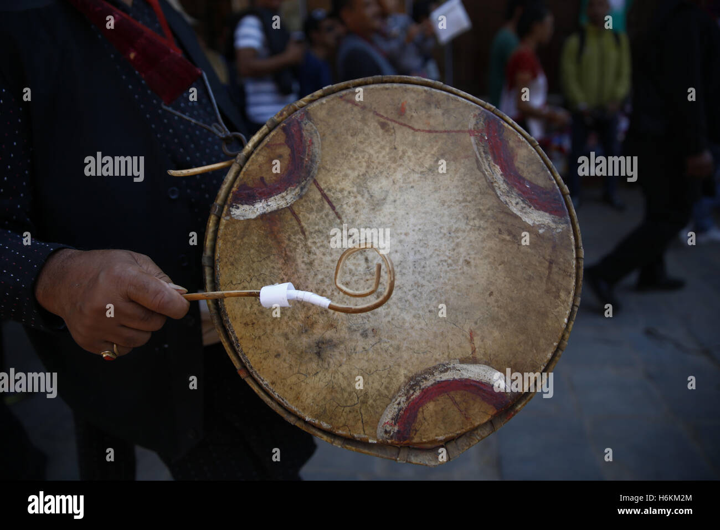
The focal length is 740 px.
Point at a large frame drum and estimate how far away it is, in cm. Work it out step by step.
Pixel: (436, 246)
Edges: (338, 85), (456, 454)
Size in the image = √((456 - 338)² + (454 - 85)²) = 387 px
Physical size ≈ 37.5 cm
Depth = focal length × physical size / size in the image = 740 × 37.5 / 387 = 71.7 cm
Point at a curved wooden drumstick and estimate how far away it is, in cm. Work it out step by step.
Pixel: (337, 285)
Edges: (184, 297), (395, 279)
Size in the image = √((395 - 184)² + (297 - 279)²) = 212 px
Physical size ≈ 19.5 cm
Depth = focal length × physical size / size in the image = 740 × 19.5 / 212 = 68.1 cm
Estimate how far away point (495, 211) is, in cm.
71.6
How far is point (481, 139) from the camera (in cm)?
71.5
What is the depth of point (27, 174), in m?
0.735
